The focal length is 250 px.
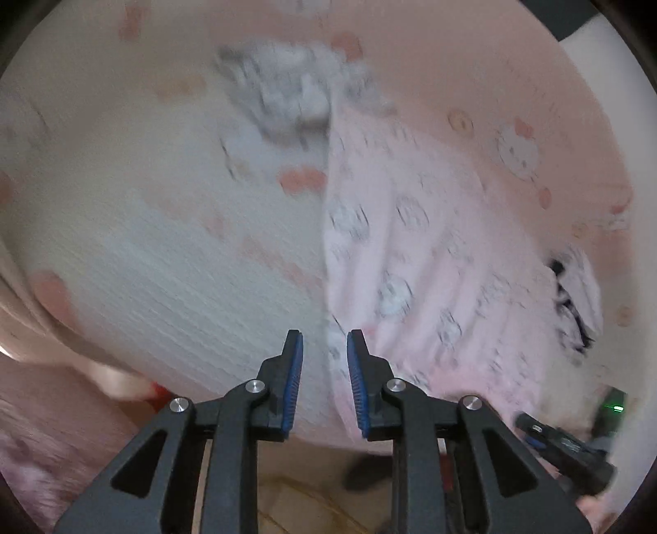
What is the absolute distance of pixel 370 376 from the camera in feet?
0.272

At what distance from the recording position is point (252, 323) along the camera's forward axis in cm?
17.2

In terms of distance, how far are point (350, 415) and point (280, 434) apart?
12.4cm

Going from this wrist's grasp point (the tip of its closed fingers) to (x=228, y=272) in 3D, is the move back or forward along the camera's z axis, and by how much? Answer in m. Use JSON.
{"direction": "forward", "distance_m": 0.048}

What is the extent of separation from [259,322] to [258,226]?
0.079 meters

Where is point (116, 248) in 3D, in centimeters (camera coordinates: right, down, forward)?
(-16.6, -2.1, 14.8)

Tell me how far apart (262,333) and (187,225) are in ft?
0.345

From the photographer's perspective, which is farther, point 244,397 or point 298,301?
point 298,301

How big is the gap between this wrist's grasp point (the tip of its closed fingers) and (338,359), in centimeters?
6.0

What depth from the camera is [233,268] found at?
7.13 inches

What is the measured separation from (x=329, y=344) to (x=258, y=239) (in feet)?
0.325

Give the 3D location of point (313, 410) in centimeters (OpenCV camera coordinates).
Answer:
(-0.9, 9.8, 16.4)

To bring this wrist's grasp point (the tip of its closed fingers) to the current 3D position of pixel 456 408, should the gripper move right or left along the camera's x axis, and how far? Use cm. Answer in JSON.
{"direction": "right", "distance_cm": 4.3}

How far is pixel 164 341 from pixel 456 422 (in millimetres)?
172

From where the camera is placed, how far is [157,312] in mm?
148

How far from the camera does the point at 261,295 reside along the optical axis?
0.597 feet

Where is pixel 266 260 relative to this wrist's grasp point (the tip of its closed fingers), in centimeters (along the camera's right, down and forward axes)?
(-4.7, -4.6, 6.3)

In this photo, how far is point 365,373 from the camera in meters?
0.084

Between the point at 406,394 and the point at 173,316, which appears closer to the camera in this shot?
the point at 406,394

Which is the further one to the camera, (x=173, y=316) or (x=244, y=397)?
(x=173, y=316)

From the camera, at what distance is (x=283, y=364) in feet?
0.294

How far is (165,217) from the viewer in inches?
6.83

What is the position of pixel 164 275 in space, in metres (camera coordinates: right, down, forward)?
(-0.119, 0.001, 0.159)

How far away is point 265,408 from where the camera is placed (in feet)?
0.229

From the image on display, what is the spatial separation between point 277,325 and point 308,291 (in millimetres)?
37
